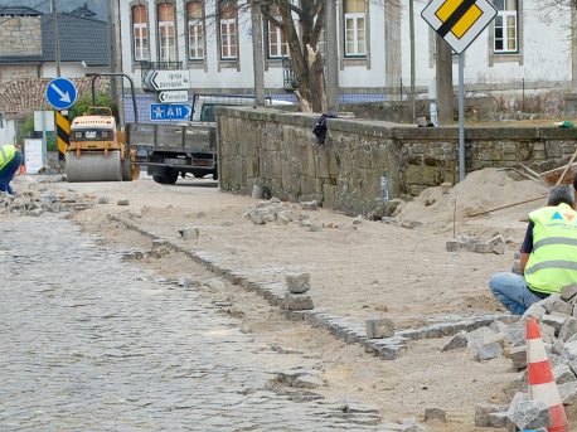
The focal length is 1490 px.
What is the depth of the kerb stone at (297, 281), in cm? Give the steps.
Edge pixels: (285, 282), (310, 282)
True size ≈ 20.0 cm
Apparent size = 310 − 285 = 25 px
Distance from the camera = focal length × true size ÷ apparent size = 1490 × 20.0 ÷ 25 = 1192.0 cm
